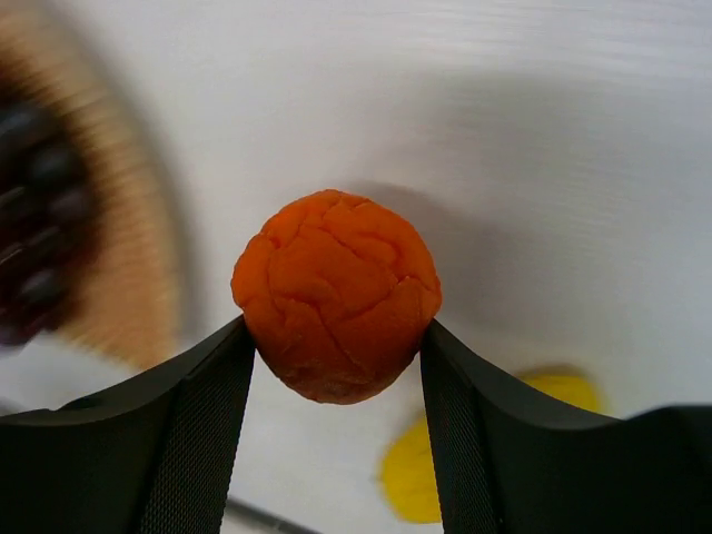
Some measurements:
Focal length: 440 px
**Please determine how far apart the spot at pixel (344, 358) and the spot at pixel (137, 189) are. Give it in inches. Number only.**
6

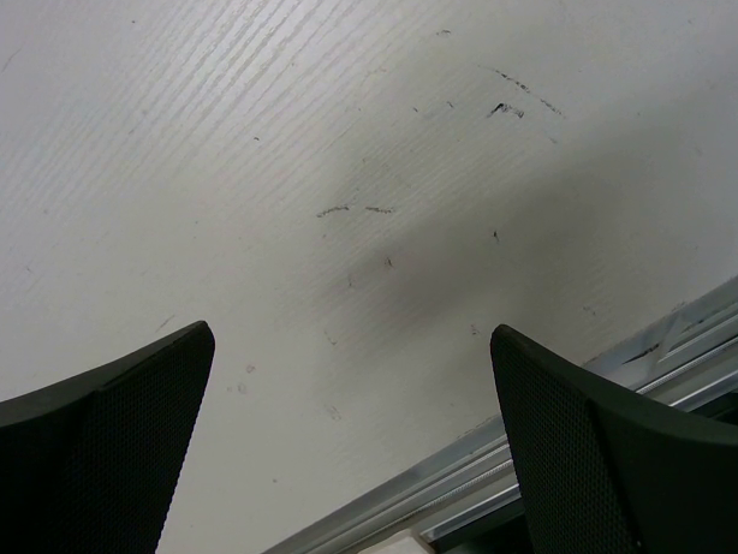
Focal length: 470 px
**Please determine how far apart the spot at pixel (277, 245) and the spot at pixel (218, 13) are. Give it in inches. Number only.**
4

